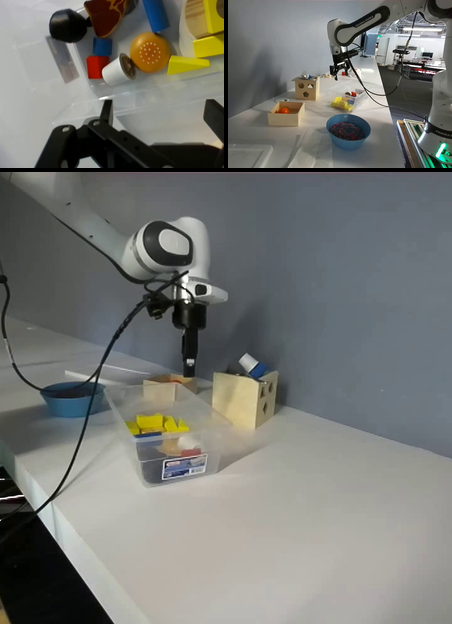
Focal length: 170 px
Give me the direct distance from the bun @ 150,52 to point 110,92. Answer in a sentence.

My estimate is 5.0in.

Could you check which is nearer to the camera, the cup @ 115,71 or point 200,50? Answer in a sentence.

Point 200,50 is nearer.

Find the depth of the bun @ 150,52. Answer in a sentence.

The camera is 10.7in from the bun @ 150,52.

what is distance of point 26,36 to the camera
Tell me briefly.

About 15.2in.

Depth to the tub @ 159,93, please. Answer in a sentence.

I'd estimate 12.6in.

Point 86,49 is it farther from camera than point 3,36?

no

